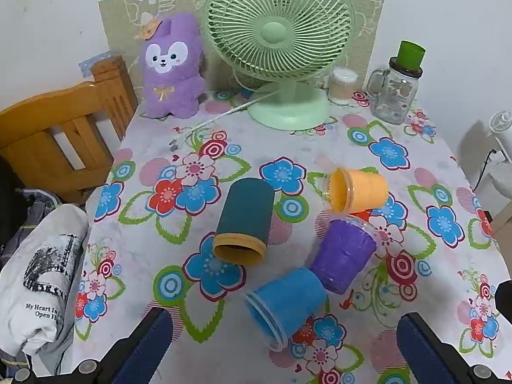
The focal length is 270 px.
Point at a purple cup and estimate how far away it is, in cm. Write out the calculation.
Pixel: (347, 248)
Opposite edges: (320, 281), (360, 227)
Size in the image = √((360 - 320)² + (281 - 227)²) = 67 px
Actual size ≈ 7.8 cm
Depth = focal length · actual size / size in the image = 270 · 7.8 / 67 = 31.4 cm
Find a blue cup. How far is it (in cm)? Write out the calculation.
Pixel: (281, 306)
Opposite edges: (276, 279), (300, 326)
Size in the image = √((300 - 276)² + (326 - 279)²) = 53 px
Actual size ≈ 5.7 cm
Depth = focal length · actual size / size in the image = 270 · 5.7 / 53 = 29.0 cm
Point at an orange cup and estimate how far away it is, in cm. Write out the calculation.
Pixel: (352, 190)
Opposite edges: (356, 213), (358, 170)
Size in the image = √((358 - 356)² + (213 - 170)²) = 43 px
Actual size ≈ 6.0 cm
Depth = focal length · actual size / size in the image = 270 · 6.0 / 43 = 37.7 cm
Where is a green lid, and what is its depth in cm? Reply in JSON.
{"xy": [411, 54], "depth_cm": 39.3}
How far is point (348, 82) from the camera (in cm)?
50.4
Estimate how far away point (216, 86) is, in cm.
56.0
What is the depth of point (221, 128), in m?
0.49
